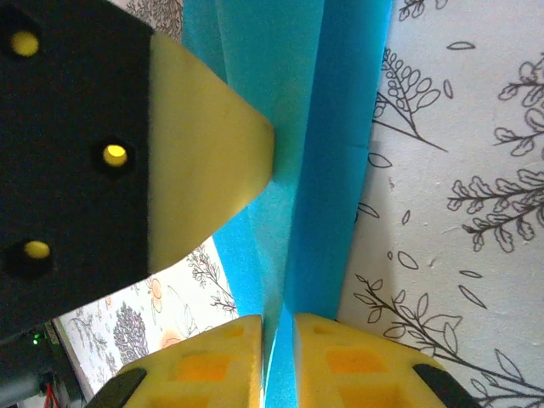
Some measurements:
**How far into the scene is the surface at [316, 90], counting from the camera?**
It's 0.080 meters away.

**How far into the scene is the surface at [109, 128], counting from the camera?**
It's 0.046 meters away.

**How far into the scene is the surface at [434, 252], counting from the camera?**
It's 0.070 meters away.

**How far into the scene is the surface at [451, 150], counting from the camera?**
It's 0.066 meters away.

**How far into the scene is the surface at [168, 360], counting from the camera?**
It's 0.066 meters away.

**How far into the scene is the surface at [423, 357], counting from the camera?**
It's 0.066 meters away.

